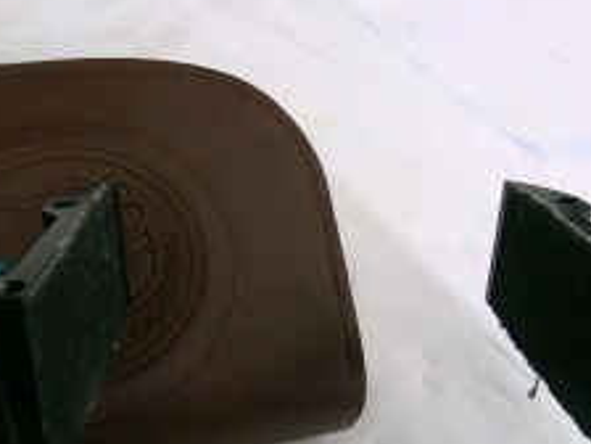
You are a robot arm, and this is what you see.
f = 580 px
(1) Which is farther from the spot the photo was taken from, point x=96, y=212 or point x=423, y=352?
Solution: point x=423, y=352
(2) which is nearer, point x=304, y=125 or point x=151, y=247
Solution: point x=151, y=247
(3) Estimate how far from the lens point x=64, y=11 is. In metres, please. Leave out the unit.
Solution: 0.161
